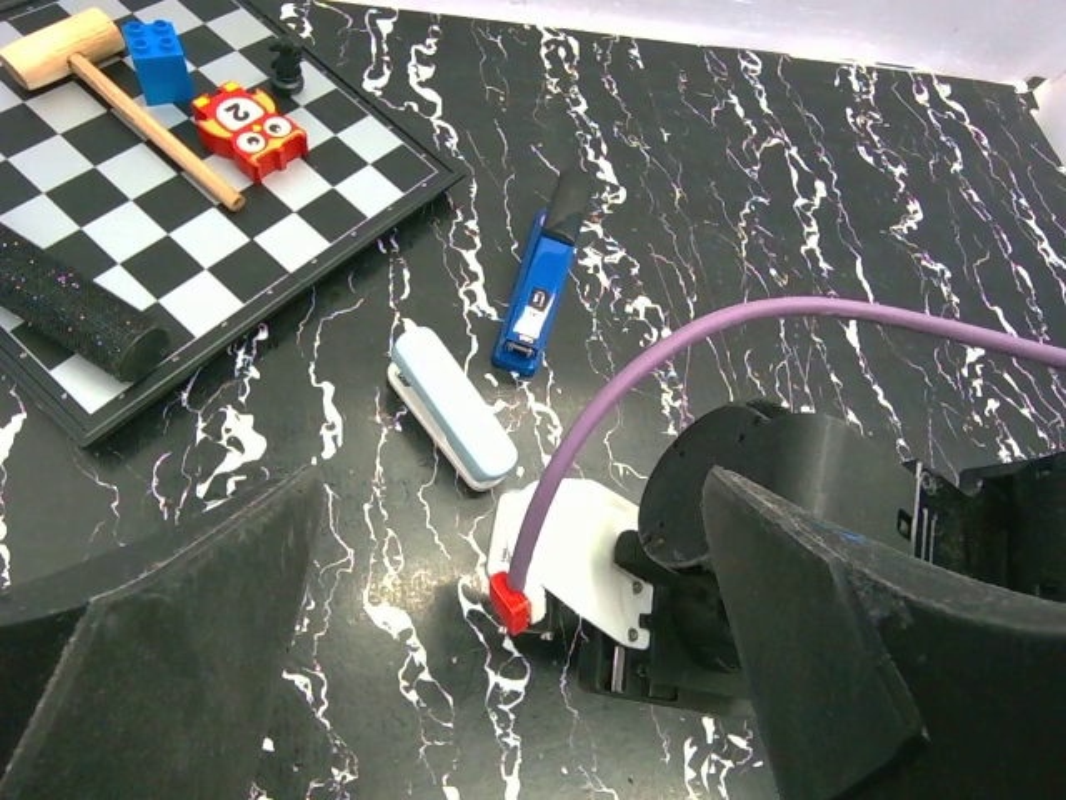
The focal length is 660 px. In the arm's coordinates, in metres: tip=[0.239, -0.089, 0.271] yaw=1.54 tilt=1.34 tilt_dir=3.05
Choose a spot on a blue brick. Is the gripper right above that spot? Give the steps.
Blue brick: pixel (164, 59)
Spot straight below the gripper: (404, 629)
Error right in the image ≈ -0.195 m
Error up in the image ≈ 0.347 m
Image right, in the arm's axes = (cos(yaw), sin(yaw)) = (cos(1.54), sin(1.54)) = (0.031, 1.000)
Image up, in the arm's axes = (-sin(yaw), cos(yaw)) = (-1.000, 0.031)
Move = error right · image right + error up · image up = -0.195 · (0.031, 1.000) + 0.347 · (-1.000, 0.031) = (-0.353, -0.184) m
Goal = tip + move = (0.239, -0.089) + (-0.353, -0.184) = (-0.114, -0.273) m
Distance to move = √((-0.353)² + (-0.184)²) = 0.398 m
Lined up (within 0.02 m)? 0.398 ≥ 0.02, so no
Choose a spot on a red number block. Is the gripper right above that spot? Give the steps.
Red number block: pixel (249, 129)
Spot straight below the gripper: (404, 629)
Error right in the image ≈ -0.136 m
Error up in the image ≈ 0.316 m
Image right, in the arm's axes = (cos(yaw), sin(yaw)) = (cos(1.54), sin(1.54)) = (0.031, 1.000)
Image up, in the arm's axes = (-sin(yaw), cos(yaw)) = (-1.000, 0.031)
Move = error right · image right + error up · image up = -0.136 · (0.031, 1.000) + 0.316 · (-1.000, 0.031) = (-0.320, -0.126) m
Goal = tip + move = (0.239, -0.089) + (-0.320, -0.126) = (-0.081, -0.215) m
Distance to move = √((-0.320)² + (-0.126)²) = 0.344 m
Lined up (within 0.02 m)? 0.344 ≥ 0.02, so no
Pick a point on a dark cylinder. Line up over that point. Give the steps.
Dark cylinder: pixel (75, 309)
Spot straight below the gripper: (404, 629)
Error right in the image ≈ -0.194 m
Error up in the image ≈ 0.150 m
Image right, in the arm's axes = (cos(yaw), sin(yaw)) = (cos(1.54), sin(1.54)) = (0.031, 1.000)
Image up, in the arm's axes = (-sin(yaw), cos(yaw)) = (-1.000, 0.031)
Move = error right · image right + error up · image up = -0.194 · (0.031, 1.000) + 0.150 · (-1.000, 0.031) = (-0.156, -0.189) m
Goal = tip + move = (0.239, -0.089) + (-0.156, -0.189) = (0.083, -0.278) m
Distance to move = √((-0.156)² + (-0.189)²) = 0.245 m
Lined up to begin with (within 0.02 m)? 0.245 ≥ 0.02, so no
